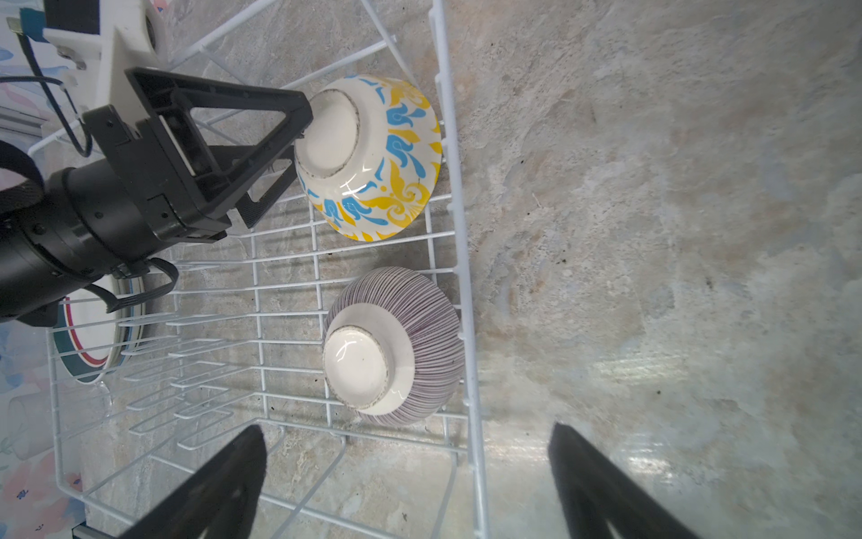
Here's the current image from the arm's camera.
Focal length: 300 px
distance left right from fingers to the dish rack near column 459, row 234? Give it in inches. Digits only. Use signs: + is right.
+0.9
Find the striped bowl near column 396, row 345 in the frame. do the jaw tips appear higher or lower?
Lower.
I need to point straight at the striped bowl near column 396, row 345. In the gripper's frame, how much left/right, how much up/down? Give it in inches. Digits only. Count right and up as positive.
[-0.2, -1.4]
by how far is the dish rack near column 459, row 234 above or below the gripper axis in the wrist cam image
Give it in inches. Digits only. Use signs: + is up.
+1.7
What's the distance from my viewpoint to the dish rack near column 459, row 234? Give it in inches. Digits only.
4.9
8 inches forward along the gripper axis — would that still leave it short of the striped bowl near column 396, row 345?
No.
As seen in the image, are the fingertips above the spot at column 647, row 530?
Yes.
